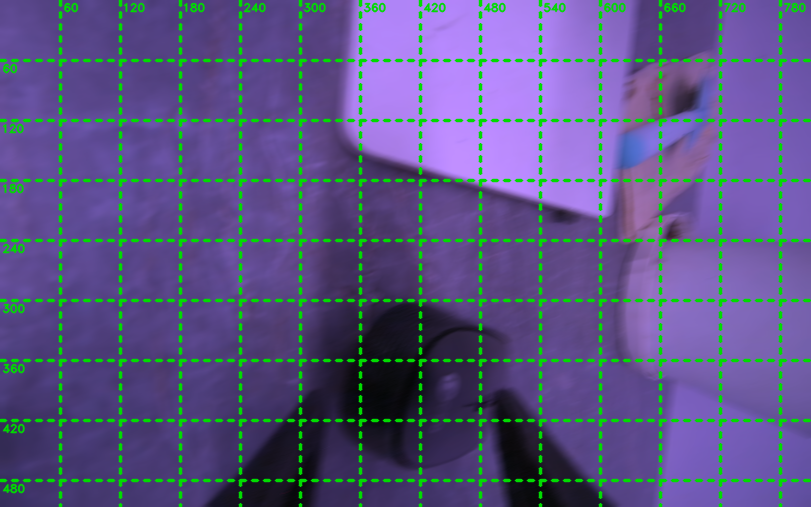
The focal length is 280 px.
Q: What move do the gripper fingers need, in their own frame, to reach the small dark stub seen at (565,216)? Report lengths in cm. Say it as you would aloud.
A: eleven centimetres to the right / two centimetres up / twelve centimetres forward
